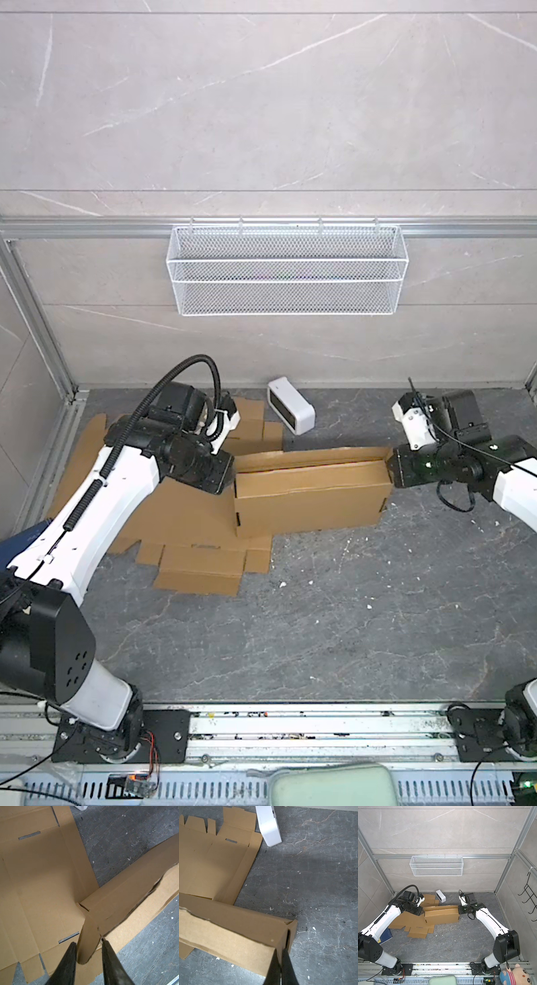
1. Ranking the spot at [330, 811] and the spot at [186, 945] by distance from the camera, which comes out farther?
The spot at [186, 945]
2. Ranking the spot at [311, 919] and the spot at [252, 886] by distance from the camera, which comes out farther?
The spot at [252, 886]
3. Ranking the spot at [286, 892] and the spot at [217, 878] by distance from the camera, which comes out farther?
The spot at [217, 878]
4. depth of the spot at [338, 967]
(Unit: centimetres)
Approximately 20.6 centimetres
